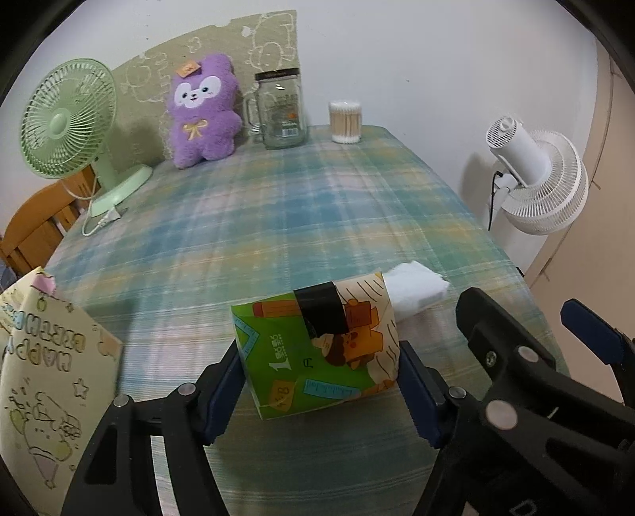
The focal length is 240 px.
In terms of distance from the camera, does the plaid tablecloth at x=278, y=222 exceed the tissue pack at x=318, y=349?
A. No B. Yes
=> B
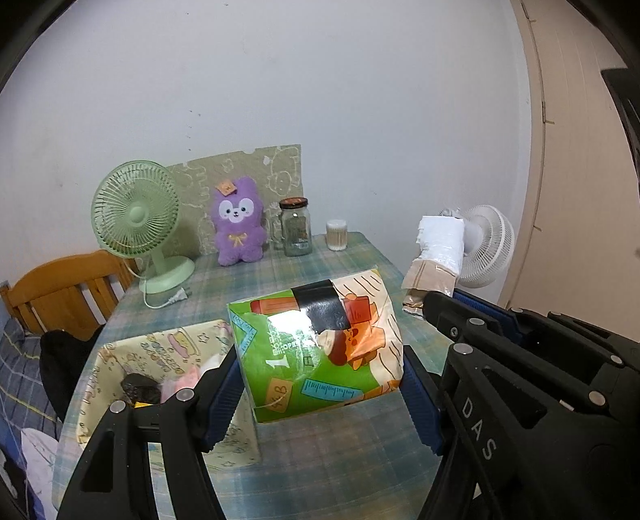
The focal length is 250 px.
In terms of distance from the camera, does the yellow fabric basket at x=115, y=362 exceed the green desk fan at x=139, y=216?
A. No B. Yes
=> A
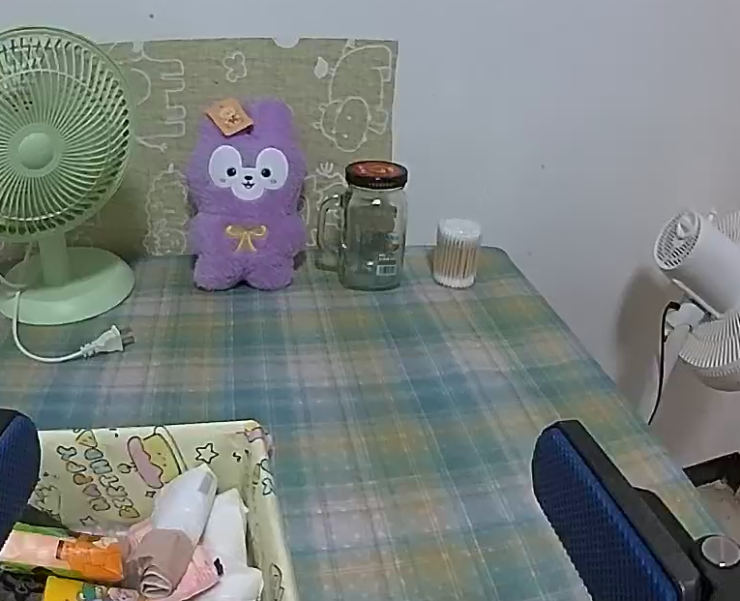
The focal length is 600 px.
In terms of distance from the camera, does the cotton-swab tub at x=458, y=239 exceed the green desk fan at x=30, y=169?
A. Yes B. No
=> A
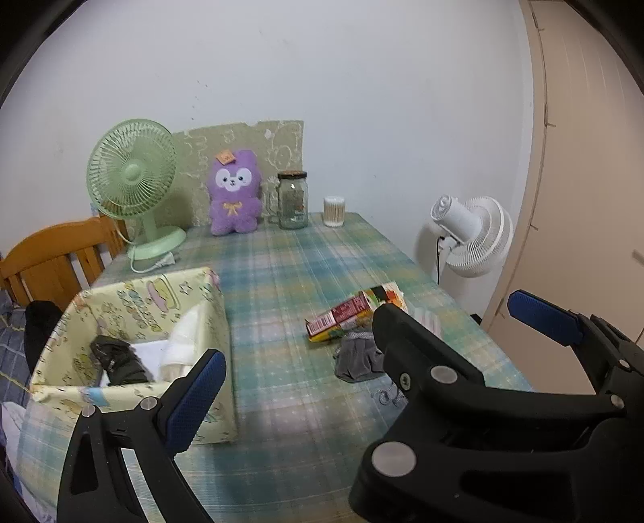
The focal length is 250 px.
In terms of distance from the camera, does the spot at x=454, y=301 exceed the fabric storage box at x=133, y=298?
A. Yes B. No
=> A
